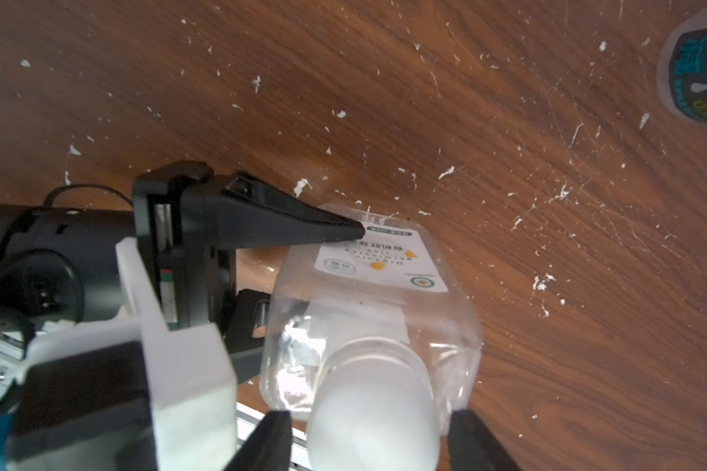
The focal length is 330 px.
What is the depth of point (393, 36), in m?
0.219
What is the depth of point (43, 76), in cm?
21.6
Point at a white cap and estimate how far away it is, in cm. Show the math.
Location: (374, 442)
Edges: (306, 439), (437, 427)
Span in the image = sqrt((437 - 306)^2 + (439 - 427)^2) = 132 px
Real span ≈ 4.0 cm
Distance from the camera = focal length * real span / span in the image = 330 * 4.0 / 132 = 10.0 cm
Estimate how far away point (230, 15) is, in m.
0.211
